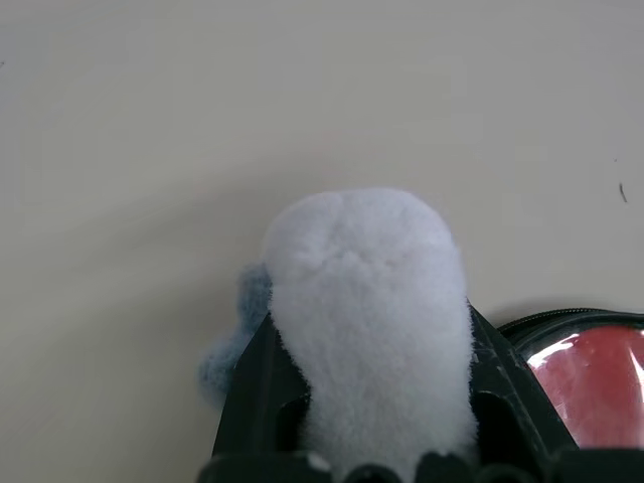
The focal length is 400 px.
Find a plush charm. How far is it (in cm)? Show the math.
Position in the image: (369, 311)
Edge pixels: (288, 350), (470, 320)
Size in pixels = √((470 - 288)² + (350 - 320)²) = 184 px
Physical size ≈ 3.2 cm
Depth = focal length · physical size / size in pixels = 400 · 3.2 / 184 = 7.0 cm
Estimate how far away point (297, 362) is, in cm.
6.6
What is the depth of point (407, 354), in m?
0.062
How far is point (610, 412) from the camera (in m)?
0.160
